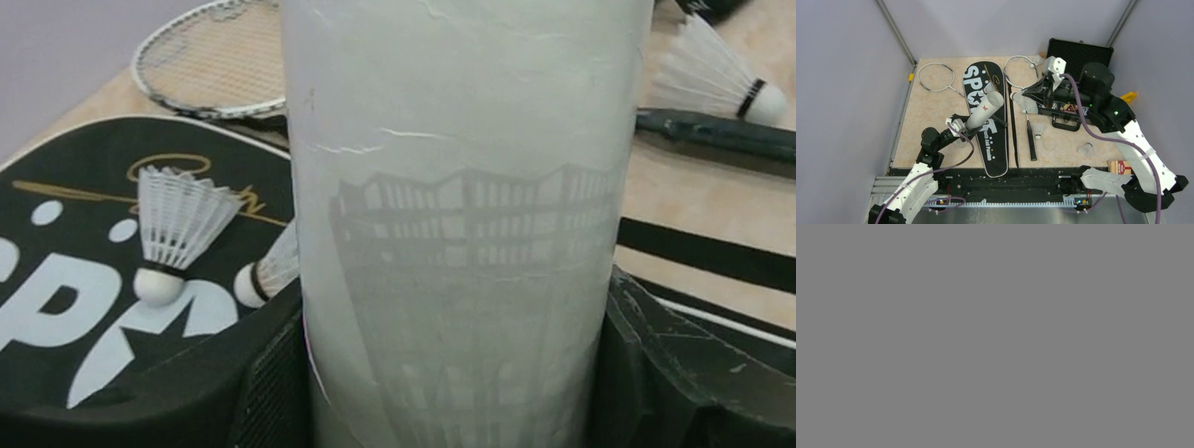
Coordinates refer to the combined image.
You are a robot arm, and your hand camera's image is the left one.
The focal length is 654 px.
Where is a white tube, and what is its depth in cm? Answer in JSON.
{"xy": [461, 100], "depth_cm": 8.0}
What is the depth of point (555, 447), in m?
0.103
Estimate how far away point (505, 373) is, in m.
0.093
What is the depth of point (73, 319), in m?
0.404
